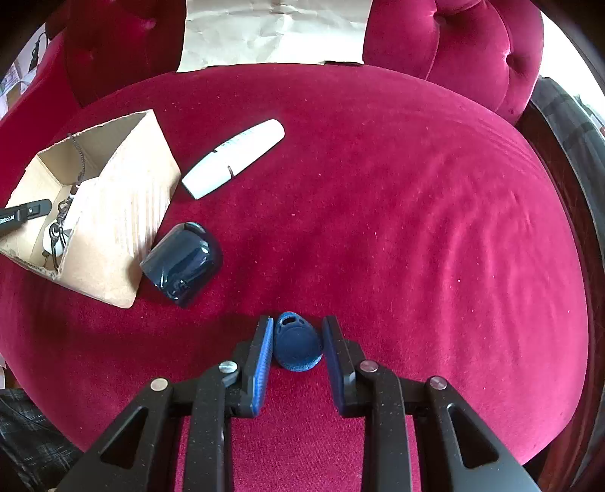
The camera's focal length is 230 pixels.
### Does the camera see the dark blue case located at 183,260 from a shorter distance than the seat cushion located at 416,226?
Yes.

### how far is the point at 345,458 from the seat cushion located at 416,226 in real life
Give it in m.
0.164 m.

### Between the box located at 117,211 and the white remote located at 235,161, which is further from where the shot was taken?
The white remote.

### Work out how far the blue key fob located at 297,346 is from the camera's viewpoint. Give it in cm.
11.1 cm.

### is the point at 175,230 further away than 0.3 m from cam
No.

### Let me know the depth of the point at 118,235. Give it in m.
0.104 m.

